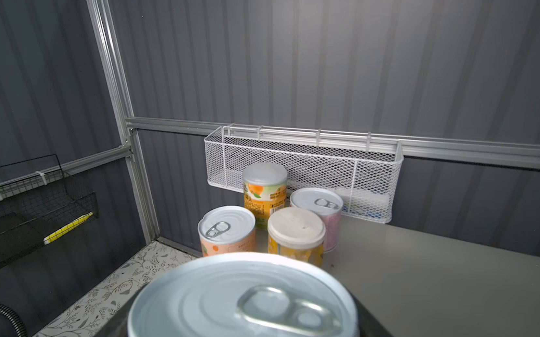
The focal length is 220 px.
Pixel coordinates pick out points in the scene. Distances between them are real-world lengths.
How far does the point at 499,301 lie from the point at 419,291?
75 millimetres

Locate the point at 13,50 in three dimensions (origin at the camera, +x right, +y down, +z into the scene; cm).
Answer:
(-61.5, -26.8, 45.6)

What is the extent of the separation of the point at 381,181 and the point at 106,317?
770 millimetres

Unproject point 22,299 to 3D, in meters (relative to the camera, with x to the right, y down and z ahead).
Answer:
(-0.682, 0.339, 0.518)

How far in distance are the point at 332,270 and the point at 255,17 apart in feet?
1.583

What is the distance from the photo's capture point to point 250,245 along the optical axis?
26.7cm

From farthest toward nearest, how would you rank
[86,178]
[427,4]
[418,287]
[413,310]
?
1. [86,178]
2. [427,4]
3. [418,287]
4. [413,310]

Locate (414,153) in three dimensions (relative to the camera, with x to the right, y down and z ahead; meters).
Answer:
(0.265, -0.025, 0.443)

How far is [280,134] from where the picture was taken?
525mm

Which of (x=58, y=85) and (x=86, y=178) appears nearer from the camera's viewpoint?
(x=58, y=85)

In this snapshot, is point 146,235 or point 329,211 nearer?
point 329,211

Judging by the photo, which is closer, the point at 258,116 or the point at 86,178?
the point at 258,116

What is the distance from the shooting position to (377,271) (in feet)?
0.975

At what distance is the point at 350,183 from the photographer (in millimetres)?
395

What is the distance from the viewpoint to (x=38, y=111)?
0.510 m

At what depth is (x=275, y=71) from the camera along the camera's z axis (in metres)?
0.503

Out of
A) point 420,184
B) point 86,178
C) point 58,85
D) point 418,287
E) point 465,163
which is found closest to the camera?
point 418,287

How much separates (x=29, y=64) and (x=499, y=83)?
38.29 inches

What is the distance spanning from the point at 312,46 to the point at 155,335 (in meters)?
0.497

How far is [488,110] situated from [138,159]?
931mm

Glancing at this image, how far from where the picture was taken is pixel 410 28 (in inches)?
15.72

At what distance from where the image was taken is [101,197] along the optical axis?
689 millimetres

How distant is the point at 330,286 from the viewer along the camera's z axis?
3.61 inches
